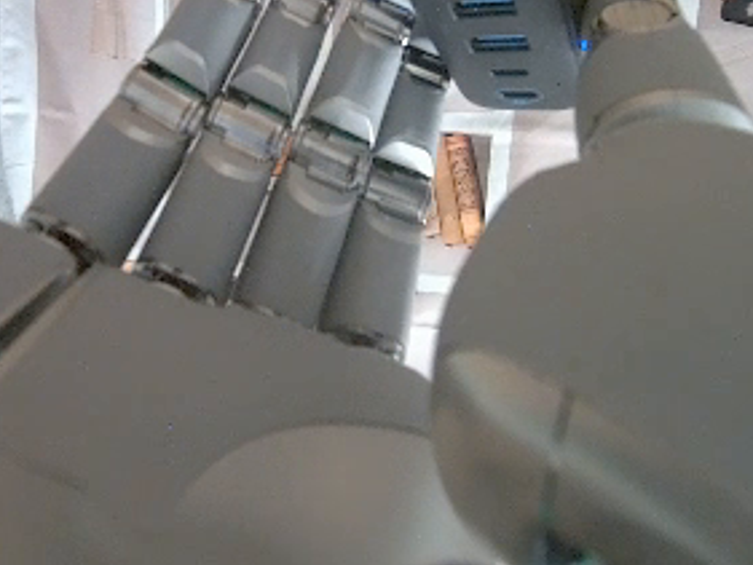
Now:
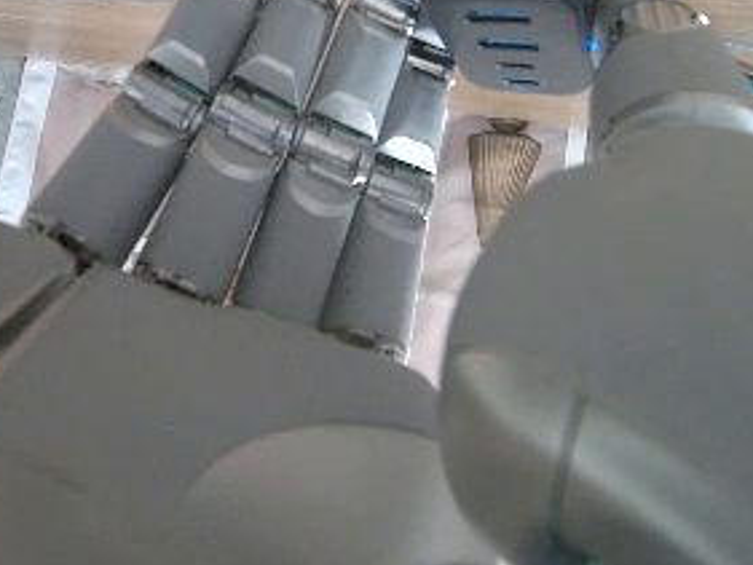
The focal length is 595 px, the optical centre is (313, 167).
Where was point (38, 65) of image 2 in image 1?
out of view
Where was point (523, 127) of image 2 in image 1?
out of view
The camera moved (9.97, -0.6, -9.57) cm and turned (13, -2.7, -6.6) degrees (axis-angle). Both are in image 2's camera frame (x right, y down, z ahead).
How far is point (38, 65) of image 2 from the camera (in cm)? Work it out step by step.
In image 1: out of view, so can't triangulate
Depth ≈ 80.0 cm
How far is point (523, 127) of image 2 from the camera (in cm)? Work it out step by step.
In image 1: out of view, so can't triangulate
Depth ≈ 65.1 cm
